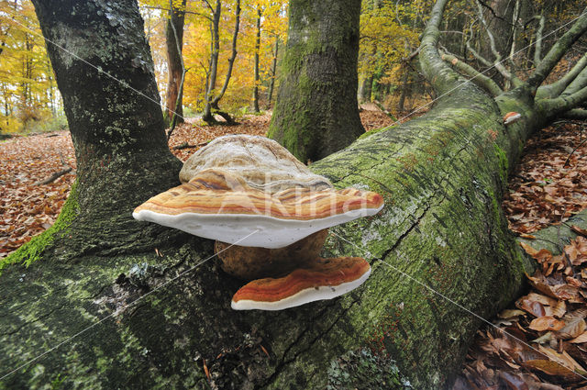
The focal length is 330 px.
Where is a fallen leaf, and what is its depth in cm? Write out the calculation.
Location: (546, 324)
Endpoints: (528, 326), (564, 323)
Span in the image = sqrt((564 - 528)^2 + (326 - 323)^2) = 36 px
Physical span ≈ 6.5 cm
Depth = focal length * physical span / span in the image = 330 * 6.5 / 36 = 59.6 cm
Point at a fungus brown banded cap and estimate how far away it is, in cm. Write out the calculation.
Location: (254, 195)
Endpoints: (140, 205), (382, 201)
Span in the image = sqrt((382 - 140)^2 + (205 - 201)^2) = 242 px
Physical span ≈ 24.1 cm
Depth = focal length * physical span / span in the image = 330 * 24.1 / 242 = 32.9 cm
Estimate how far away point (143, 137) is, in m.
0.500
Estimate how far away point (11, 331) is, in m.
0.328
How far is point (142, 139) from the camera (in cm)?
49.9
